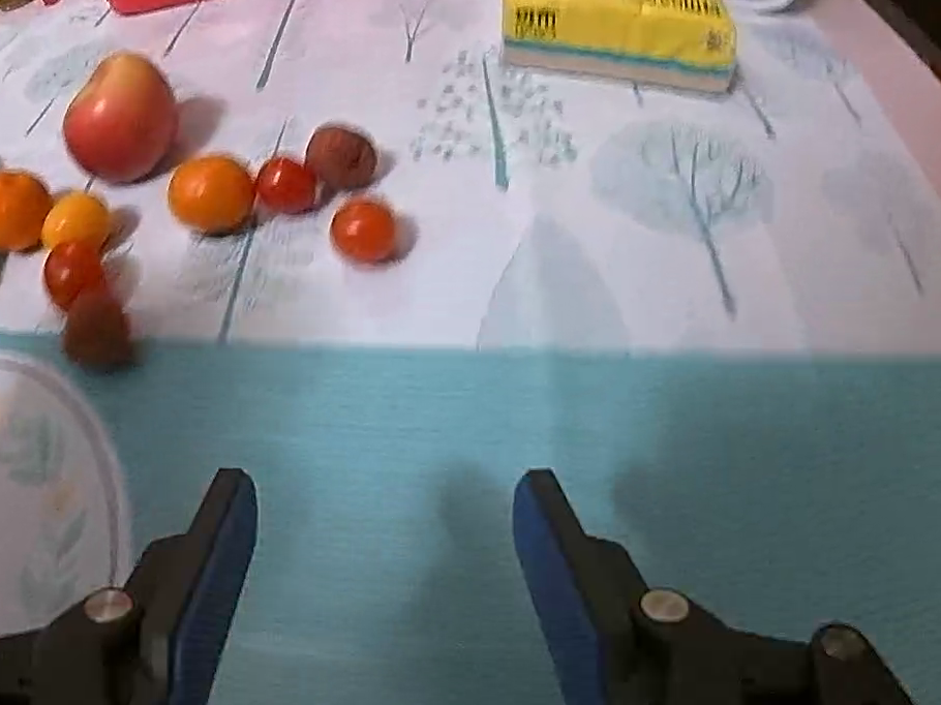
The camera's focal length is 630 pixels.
The small red tomato at [361, 230] measures 1.1 inches across.
